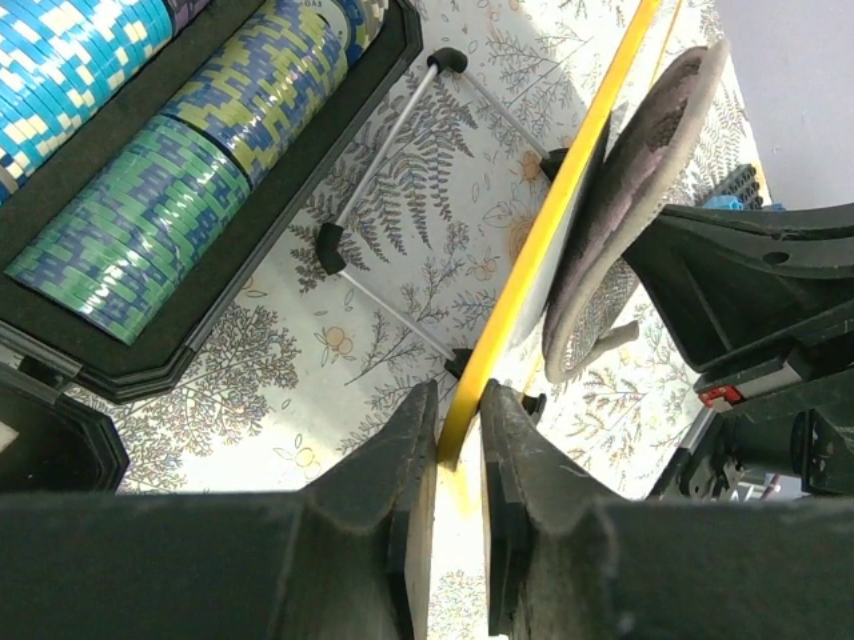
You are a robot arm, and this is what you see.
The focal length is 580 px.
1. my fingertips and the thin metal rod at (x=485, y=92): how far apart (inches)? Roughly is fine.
It measures 11 inches.
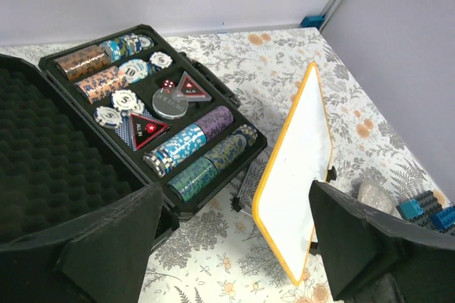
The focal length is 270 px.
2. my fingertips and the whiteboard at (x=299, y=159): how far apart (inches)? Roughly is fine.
It measures 10 inches.
